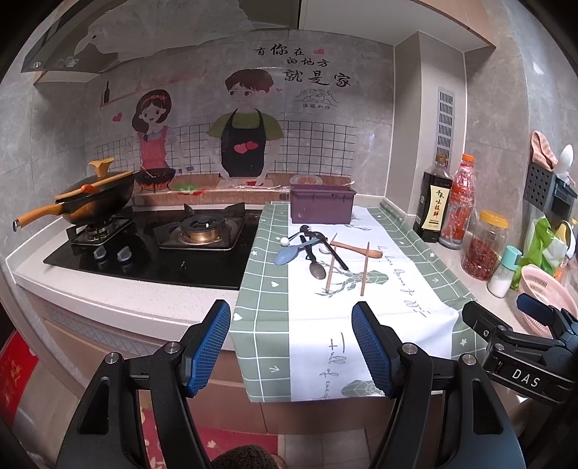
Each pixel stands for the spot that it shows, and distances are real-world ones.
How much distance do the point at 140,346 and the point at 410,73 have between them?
1060 mm

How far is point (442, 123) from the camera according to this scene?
0.496 m

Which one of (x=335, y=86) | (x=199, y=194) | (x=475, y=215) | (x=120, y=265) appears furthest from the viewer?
(x=199, y=194)

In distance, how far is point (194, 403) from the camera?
1.607 feet

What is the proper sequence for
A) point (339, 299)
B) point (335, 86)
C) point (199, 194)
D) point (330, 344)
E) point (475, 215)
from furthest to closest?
point (199, 194) > point (335, 86) > point (475, 215) > point (339, 299) > point (330, 344)

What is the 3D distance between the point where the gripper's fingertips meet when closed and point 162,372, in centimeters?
8.5

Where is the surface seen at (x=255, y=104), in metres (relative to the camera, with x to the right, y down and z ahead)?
(-0.121, -0.487, 0.657)

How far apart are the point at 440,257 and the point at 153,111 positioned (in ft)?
3.650

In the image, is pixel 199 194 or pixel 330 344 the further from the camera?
pixel 199 194

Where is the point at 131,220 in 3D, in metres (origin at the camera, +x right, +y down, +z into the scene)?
(-0.564, -0.085, 0.642)

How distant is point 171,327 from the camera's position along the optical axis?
0.300 meters

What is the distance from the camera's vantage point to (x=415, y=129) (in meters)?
0.540

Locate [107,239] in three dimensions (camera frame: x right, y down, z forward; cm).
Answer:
(-55.9, -1.4, 51.2)

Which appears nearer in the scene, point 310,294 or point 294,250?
point 310,294

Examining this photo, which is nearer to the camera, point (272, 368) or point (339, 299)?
point (272, 368)

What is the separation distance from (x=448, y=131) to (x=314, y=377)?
765mm

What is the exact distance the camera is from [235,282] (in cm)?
39.5

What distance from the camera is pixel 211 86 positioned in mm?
615

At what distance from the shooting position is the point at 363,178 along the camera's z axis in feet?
2.581

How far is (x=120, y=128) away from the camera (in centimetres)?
64.9

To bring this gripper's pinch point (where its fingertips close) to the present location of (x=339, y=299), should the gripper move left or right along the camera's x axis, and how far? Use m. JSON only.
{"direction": "right", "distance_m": 0.087}

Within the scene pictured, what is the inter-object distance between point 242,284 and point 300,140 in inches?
22.13

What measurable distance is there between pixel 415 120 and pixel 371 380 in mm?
700

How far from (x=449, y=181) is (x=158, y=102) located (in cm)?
104.9

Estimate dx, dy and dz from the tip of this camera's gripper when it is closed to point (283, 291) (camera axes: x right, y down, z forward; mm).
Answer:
(-11, 49, 255)

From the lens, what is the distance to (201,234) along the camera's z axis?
522 millimetres

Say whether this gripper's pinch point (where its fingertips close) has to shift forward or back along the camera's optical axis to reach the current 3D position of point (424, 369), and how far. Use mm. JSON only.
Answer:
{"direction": "back", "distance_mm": 72}
